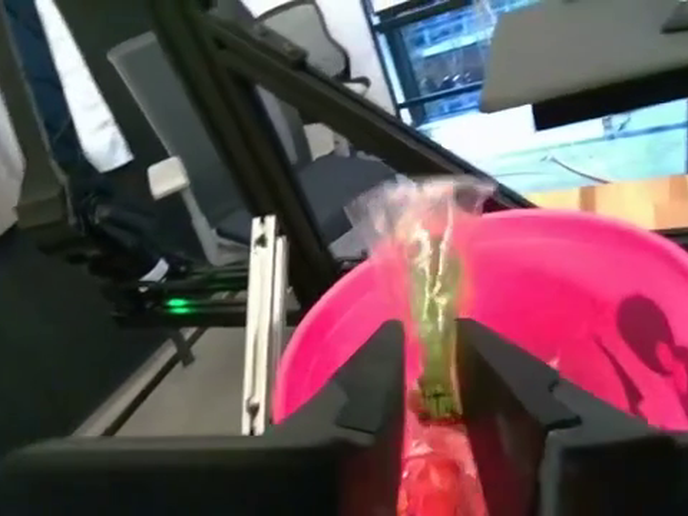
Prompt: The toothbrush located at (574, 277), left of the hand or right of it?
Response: This photo doesn't show any toothbrush.

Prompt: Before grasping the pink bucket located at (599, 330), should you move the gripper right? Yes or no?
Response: Yes

